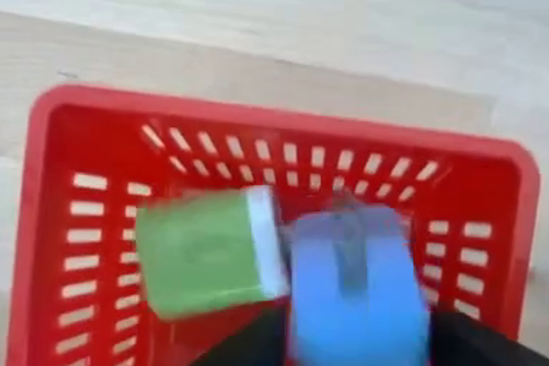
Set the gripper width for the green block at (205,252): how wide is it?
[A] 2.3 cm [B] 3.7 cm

B

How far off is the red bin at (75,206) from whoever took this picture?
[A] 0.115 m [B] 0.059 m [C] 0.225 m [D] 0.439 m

A

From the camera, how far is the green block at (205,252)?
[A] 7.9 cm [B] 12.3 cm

B

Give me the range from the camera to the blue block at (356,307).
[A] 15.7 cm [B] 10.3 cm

B

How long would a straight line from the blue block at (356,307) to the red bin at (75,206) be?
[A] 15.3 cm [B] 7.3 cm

B

